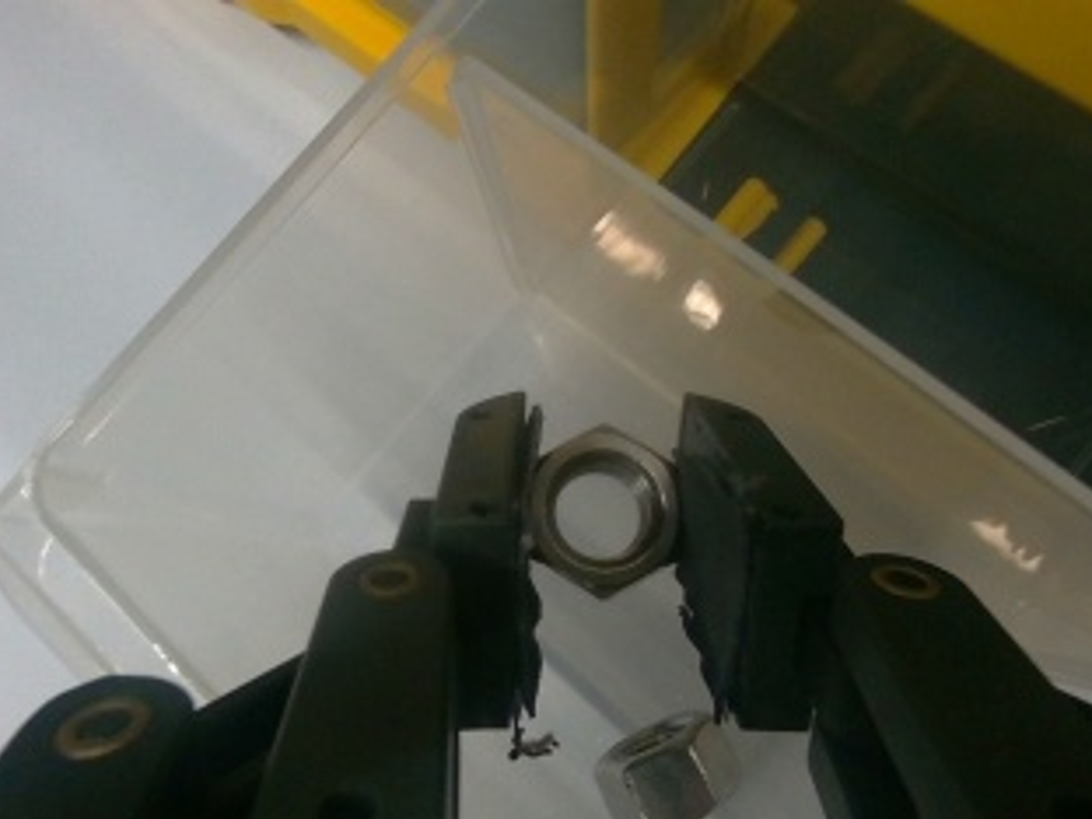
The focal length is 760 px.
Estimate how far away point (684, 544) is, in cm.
9.0
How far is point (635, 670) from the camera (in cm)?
16.6
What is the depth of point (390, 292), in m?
0.143
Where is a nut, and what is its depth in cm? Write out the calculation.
Location: (596, 453)
Edges: (535, 470), (670, 551)
Apparent size = √((670 - 535)² + (551 - 470)²) = 157 px
Real size ≈ 1.8 cm
Distance = focal length · real size / apparent size = 760 · 1.8 / 157 = 8.7 cm
